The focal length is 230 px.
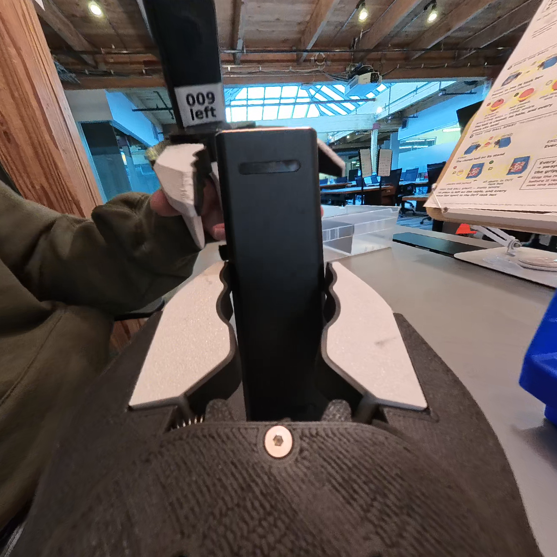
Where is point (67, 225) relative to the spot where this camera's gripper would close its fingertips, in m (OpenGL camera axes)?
(-0.284, 0.063, -0.171)

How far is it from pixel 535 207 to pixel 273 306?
424mm

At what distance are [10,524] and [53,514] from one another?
24.3 cm

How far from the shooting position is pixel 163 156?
141 mm

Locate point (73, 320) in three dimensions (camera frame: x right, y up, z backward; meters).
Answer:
(-0.250, -0.051, -0.284)

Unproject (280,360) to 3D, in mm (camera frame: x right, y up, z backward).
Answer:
(1, -46, -132)

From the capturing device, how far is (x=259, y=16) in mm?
3696

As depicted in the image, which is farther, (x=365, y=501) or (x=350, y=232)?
(x=350, y=232)

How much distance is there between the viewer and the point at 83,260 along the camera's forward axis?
11.88 inches

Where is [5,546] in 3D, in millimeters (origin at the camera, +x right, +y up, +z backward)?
(-190, -187, -163)

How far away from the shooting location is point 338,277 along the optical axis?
11.2 centimetres

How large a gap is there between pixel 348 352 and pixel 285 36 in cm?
606.4

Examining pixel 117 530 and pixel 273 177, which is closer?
pixel 117 530

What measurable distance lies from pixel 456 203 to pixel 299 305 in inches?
18.10

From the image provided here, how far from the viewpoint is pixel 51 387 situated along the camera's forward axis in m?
0.218

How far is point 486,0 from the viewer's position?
11.355 feet

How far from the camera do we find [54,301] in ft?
0.982

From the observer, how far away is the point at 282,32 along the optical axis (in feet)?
13.522

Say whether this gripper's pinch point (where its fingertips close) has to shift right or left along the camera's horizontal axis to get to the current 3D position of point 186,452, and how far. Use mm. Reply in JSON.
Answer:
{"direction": "left", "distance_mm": 19}

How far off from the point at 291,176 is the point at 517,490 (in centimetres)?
11.8

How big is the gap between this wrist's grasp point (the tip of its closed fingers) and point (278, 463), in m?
0.108

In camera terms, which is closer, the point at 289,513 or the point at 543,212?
the point at 289,513

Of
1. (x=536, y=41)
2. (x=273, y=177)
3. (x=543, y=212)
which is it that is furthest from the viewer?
(x=536, y=41)

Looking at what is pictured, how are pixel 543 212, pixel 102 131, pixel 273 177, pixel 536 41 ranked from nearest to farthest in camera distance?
pixel 273 177 < pixel 543 212 < pixel 536 41 < pixel 102 131

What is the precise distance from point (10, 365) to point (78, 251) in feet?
0.488

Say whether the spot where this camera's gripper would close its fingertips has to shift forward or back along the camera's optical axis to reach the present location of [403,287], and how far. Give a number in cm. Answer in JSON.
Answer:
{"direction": "forward", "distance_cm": 24.7}

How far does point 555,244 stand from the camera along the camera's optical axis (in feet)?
4.161
